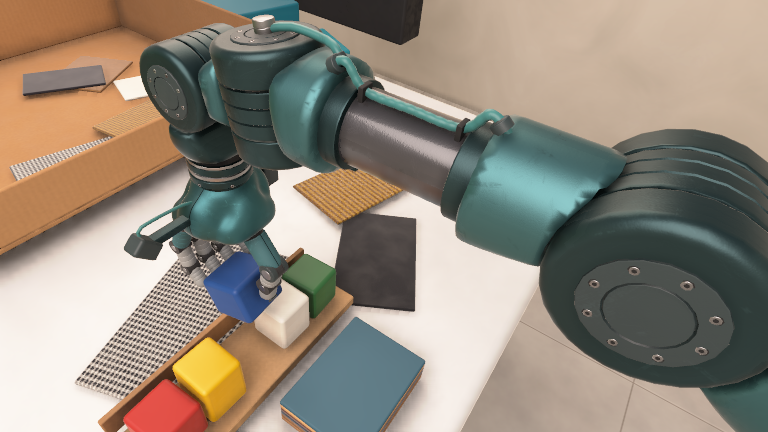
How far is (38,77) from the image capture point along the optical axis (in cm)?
104.4

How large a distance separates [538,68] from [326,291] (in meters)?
2.103

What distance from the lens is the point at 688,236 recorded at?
191 mm

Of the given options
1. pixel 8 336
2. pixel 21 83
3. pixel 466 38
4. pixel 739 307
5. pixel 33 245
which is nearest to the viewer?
pixel 739 307

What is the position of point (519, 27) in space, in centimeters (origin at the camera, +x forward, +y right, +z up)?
(232.2, 68.0, 94.6)

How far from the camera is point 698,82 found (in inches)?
79.71

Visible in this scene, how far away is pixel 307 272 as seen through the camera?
666 mm

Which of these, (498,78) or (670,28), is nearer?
(670,28)

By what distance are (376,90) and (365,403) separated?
418 mm

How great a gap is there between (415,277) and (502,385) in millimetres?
842

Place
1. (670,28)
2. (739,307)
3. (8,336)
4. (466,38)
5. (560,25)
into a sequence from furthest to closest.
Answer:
(466,38)
(560,25)
(670,28)
(8,336)
(739,307)

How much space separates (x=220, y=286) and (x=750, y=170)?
1.588 ft

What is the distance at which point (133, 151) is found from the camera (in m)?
0.811

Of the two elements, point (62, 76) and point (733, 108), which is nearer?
point (62, 76)

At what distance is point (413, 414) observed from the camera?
2.037ft

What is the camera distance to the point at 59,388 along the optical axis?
0.604m

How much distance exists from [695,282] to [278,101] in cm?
24.8

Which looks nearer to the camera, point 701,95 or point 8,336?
point 8,336

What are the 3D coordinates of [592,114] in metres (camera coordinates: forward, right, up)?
(2.350, 1.060, 0.516)

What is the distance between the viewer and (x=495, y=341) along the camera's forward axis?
718 mm

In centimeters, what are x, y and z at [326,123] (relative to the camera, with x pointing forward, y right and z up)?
(29.7, -3.7, 5.9)

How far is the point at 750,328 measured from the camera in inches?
7.75

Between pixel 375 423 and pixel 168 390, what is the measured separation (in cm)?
24.4
